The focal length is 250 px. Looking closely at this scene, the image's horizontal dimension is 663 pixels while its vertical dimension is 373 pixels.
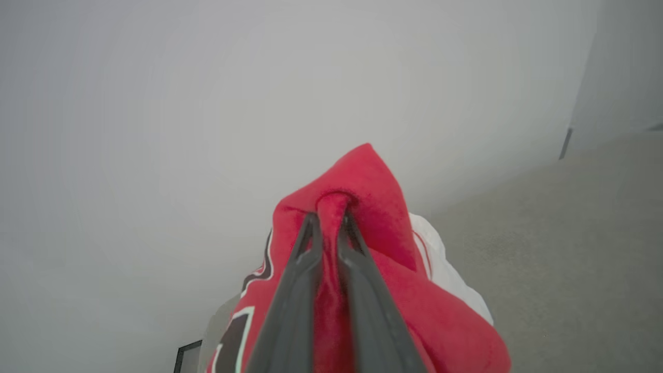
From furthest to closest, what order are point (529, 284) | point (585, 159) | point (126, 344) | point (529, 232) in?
point (126, 344) > point (585, 159) > point (529, 232) > point (529, 284)

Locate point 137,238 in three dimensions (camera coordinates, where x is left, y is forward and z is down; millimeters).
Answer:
(422, 543, 132)

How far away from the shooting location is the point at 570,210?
43.1 cm

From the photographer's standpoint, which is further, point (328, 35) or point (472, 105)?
point (472, 105)

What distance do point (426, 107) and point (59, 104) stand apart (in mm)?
641

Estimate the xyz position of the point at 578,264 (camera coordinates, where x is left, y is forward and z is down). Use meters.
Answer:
(-0.370, 0.356, 0.128)

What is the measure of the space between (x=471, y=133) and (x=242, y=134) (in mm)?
502

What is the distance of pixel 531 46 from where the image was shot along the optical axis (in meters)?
0.506

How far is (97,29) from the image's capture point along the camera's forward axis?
339mm

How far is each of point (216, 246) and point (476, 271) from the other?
0.537 m

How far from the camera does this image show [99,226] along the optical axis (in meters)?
0.509

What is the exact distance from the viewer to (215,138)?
0.456 m

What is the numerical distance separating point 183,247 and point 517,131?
845 mm

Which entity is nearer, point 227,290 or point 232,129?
point 232,129

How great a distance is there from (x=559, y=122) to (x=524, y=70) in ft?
0.695

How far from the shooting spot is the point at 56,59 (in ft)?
1.129

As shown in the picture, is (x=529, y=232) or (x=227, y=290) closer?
(x=529, y=232)

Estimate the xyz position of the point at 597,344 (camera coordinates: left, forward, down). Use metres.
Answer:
(-0.329, 0.282, 0.203)

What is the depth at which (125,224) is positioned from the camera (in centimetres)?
52.0

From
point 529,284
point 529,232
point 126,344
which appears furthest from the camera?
point 126,344

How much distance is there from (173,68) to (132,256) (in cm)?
44.6

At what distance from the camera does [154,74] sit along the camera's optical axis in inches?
15.07

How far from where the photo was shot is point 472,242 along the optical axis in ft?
1.446
